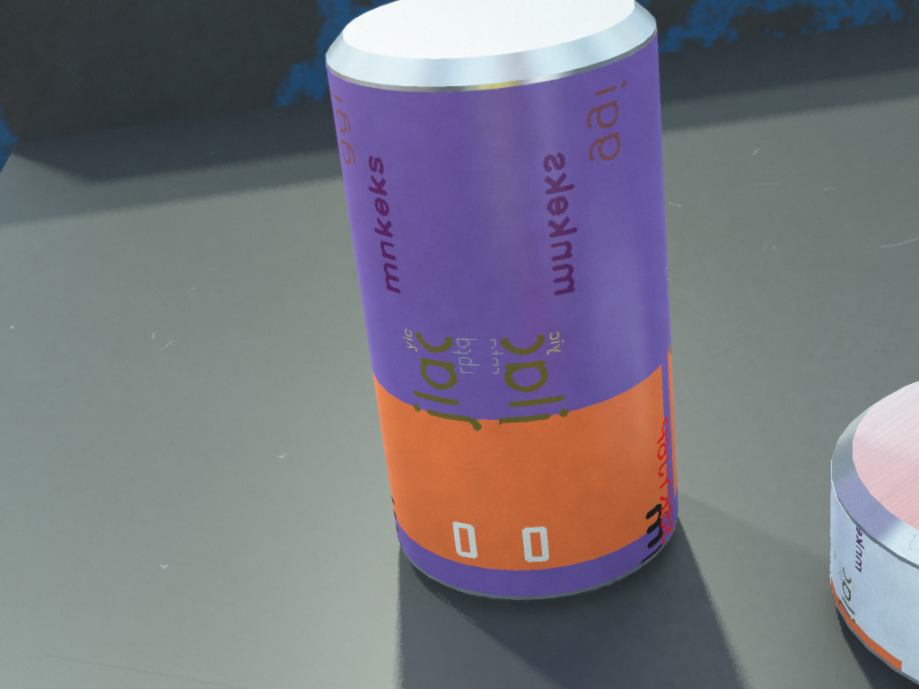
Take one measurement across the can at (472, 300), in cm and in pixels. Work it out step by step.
Real size ~ 6.3 cm
Opposite edges: (363, 306), (668, 292)
Size in the image = sqrt((668 - 363)**2 + (306 - 292)**2) = 305 px
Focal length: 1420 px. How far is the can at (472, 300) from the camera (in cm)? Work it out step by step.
Distance from the camera = focal length * real size / size in the image = 1420 * 6.3 / 305 = 29.3 cm
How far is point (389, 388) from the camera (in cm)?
30.0
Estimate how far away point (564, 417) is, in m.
0.29
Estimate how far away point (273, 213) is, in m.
0.55
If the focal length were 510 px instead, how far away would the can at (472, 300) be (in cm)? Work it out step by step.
Distance from the camera = focal length * real size / size in the image = 510 * 6.3 / 305 = 10.5 cm
